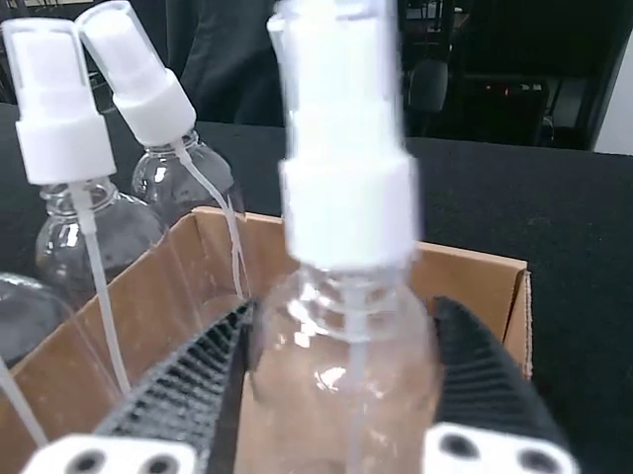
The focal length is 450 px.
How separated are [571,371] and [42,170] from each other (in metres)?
0.21

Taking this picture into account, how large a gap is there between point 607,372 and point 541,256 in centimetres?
7.4

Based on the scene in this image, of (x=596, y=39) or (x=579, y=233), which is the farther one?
(x=596, y=39)

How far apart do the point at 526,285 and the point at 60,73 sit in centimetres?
16.4

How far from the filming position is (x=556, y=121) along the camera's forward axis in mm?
1570

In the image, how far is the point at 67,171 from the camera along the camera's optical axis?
0.13 meters

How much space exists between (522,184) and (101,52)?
261 mm

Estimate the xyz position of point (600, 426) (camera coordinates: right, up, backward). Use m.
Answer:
(0.112, -0.075, -0.172)

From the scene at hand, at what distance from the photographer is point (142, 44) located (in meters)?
0.14

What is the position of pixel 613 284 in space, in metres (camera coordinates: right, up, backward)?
(0.152, -0.026, -0.226)

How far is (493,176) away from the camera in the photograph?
0.31 metres

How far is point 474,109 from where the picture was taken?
61.15 inches

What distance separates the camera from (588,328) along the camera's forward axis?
0.680 feet

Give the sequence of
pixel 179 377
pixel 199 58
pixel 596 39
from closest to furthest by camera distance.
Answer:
1. pixel 179 377
2. pixel 199 58
3. pixel 596 39

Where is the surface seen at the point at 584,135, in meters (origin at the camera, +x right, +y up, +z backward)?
(0.942, 0.333, -1.554)

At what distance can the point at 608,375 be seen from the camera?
0.616ft

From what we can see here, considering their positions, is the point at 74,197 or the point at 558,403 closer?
the point at 74,197

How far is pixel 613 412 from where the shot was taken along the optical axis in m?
0.18

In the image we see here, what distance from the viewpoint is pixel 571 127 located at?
156.3 centimetres

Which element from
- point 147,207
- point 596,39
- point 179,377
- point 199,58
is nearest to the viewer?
point 179,377

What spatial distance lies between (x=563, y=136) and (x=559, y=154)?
1487mm

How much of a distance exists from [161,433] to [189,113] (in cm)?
11.3

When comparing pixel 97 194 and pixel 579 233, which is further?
pixel 579 233
